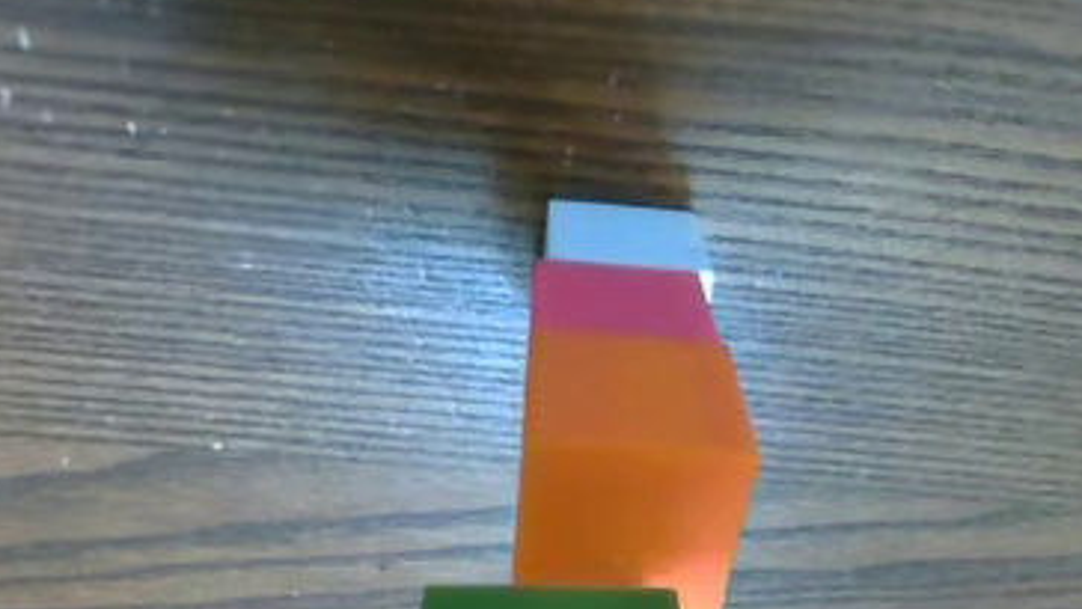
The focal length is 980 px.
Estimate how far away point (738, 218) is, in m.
0.172
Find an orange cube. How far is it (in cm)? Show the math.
Position in the image: (643, 447)
Opposite edges: (523, 467), (754, 487)
Apparent size = sqrt((754 - 523)^2 + (487 - 467)^2) = 232 px
True size ≈ 2.6 cm
Depth = focal length * true size / apparent size = 980 * 2.6 / 232 = 11.0 cm
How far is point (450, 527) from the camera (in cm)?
21.0
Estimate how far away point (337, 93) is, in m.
0.161
